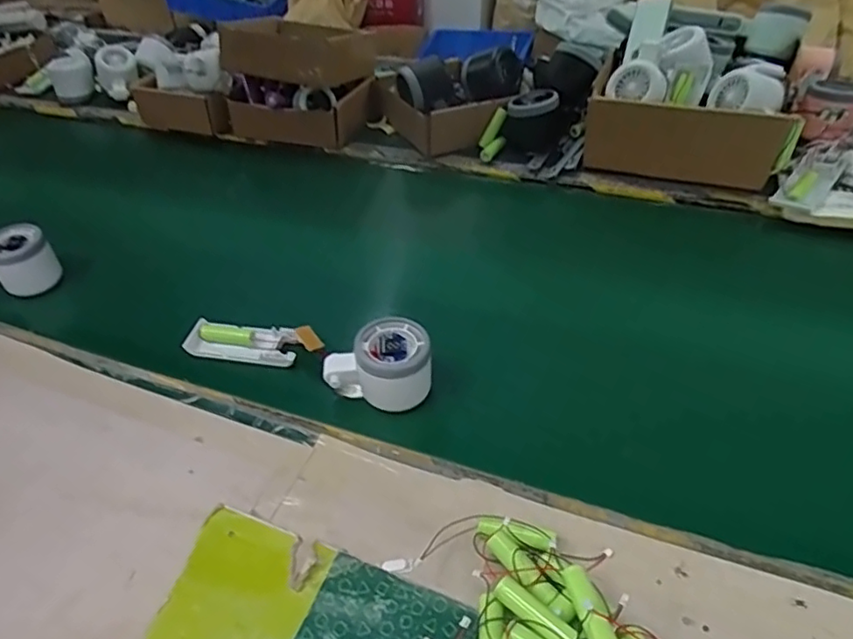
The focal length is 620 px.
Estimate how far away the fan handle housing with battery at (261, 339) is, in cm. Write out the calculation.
Edge pixels: (185, 337), (323, 348)
Physical size: about 12.5 cm
Apparent size = sqrt((323 - 185)^2 + (348 - 337)^2) = 138 px
Distance = focal length * physical size / apparent size = 620 * 12.5 / 138 = 56.2 cm
